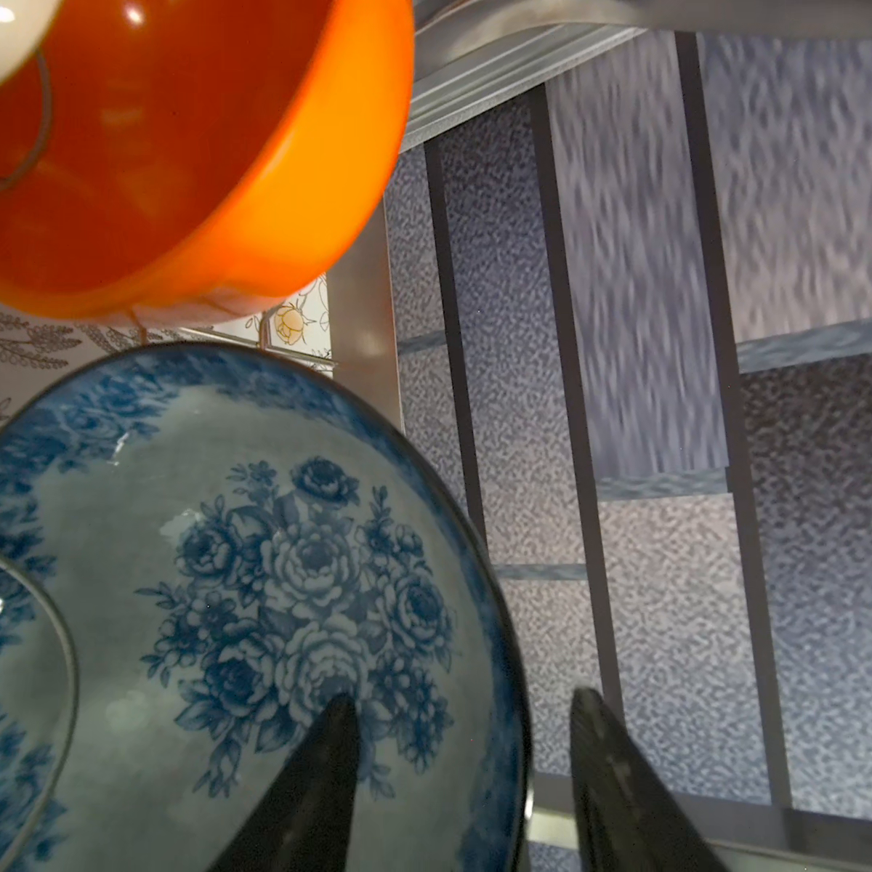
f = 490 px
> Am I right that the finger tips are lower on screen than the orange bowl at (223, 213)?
Yes.
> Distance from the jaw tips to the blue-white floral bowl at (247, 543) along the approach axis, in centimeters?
3.8 centimeters.
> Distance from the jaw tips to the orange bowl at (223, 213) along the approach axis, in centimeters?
1.8 centimeters.
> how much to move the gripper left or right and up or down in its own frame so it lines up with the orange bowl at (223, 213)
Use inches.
1.5 inches to the left, 3.3 inches up.
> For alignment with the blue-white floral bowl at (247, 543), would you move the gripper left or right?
Left.
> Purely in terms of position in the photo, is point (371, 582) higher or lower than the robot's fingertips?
Higher.
